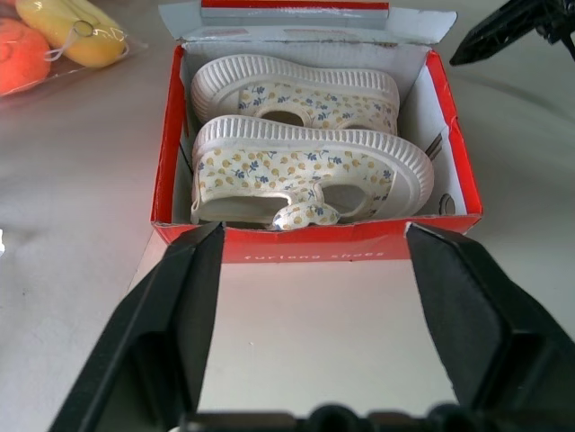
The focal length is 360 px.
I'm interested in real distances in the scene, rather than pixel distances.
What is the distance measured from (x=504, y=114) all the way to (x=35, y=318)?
406 mm

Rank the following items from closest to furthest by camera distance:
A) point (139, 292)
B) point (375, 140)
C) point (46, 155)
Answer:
point (139, 292), point (375, 140), point (46, 155)

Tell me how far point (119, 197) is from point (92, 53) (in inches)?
5.22

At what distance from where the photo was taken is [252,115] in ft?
0.747

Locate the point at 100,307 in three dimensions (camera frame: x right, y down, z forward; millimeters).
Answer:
(-123, 59, 229)

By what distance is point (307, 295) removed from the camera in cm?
24.4

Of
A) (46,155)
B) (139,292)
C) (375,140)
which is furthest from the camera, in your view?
(46,155)

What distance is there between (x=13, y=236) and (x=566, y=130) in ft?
1.505

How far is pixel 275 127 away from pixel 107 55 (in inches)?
7.55

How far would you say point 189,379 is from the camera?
6.8 cm

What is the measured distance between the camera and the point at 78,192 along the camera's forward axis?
0.257m

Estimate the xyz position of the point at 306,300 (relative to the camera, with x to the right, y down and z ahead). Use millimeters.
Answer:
(13, 56, 242)

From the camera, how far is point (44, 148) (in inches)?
10.66

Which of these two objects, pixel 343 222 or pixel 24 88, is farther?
pixel 24 88

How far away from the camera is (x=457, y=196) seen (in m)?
0.214

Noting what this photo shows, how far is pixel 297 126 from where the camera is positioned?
23.4 cm

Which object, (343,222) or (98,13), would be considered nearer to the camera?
(343,222)

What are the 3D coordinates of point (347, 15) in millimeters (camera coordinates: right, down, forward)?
(39, -134, 231)

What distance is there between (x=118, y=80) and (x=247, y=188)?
19.0 centimetres

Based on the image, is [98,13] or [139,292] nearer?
[139,292]

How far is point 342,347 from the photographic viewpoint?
23.0 cm

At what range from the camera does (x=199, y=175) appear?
20.0 centimetres

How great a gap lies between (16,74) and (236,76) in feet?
0.601
